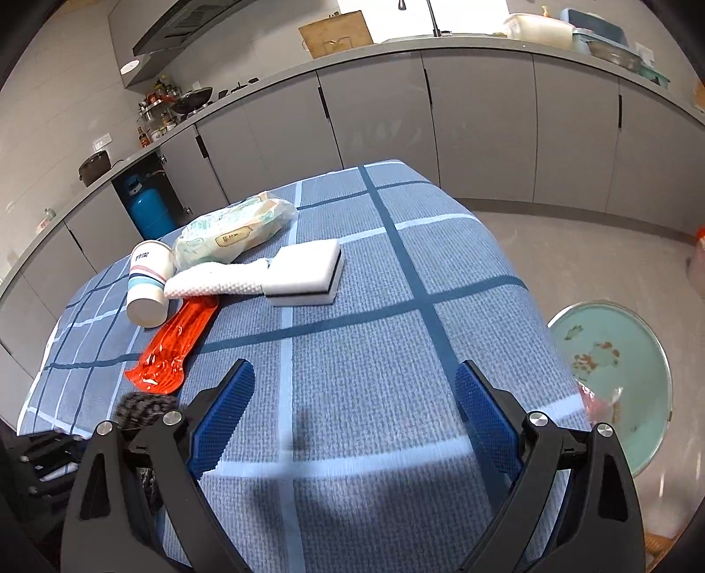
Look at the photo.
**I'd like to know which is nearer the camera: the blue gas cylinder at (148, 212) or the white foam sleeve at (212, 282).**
the white foam sleeve

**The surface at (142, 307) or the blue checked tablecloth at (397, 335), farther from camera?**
the surface at (142, 307)

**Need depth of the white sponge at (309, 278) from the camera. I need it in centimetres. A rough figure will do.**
21cm

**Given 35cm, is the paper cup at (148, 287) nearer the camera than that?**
yes

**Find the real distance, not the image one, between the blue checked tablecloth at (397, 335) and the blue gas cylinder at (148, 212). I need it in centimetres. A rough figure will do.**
199cm

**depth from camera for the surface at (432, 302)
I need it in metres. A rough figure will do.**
0.19m

